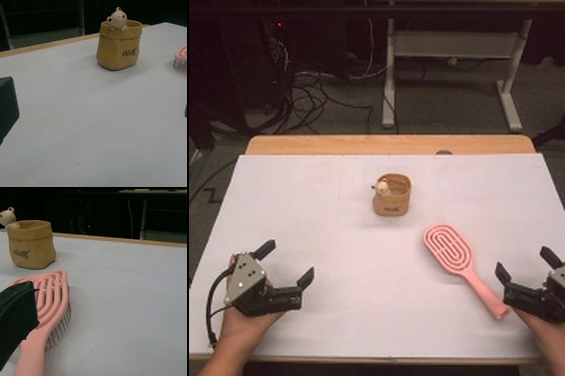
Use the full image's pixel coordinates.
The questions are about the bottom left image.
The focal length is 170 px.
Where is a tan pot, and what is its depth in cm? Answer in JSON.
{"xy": [30, 244], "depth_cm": 29.1}
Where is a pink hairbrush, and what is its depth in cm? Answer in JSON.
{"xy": [51, 306], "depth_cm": 17.7}
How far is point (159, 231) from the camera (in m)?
1.631
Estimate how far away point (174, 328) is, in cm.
18.9
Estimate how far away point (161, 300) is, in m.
0.233
